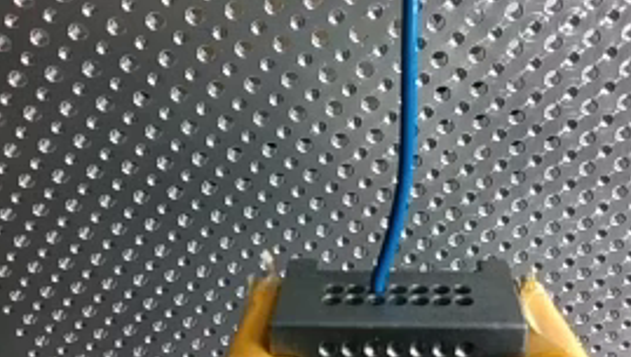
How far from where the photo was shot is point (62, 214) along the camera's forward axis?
435mm

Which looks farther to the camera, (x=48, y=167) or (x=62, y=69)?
(x=48, y=167)

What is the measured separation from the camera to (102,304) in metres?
0.471

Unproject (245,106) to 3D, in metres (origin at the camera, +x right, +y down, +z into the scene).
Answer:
(-0.038, -0.039, 0.394)

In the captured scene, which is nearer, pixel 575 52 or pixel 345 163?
pixel 575 52

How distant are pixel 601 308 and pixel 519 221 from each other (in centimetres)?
9.7

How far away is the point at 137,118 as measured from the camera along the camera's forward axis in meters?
0.402

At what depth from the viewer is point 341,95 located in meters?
0.386

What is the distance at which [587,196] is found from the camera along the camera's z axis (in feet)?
1.361

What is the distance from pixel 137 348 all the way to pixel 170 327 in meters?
0.033

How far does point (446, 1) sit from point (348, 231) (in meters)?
0.152

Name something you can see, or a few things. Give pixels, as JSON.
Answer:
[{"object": "thin blue cable", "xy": [409, 78]}]

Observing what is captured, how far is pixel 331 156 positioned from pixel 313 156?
0.43 inches

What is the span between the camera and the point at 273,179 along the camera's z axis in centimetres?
41.9

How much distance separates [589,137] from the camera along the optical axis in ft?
1.291

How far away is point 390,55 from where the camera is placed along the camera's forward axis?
14.64 inches

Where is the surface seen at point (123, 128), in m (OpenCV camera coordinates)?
(-0.105, -0.027, 0.403)

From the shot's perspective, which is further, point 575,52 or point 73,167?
point 73,167
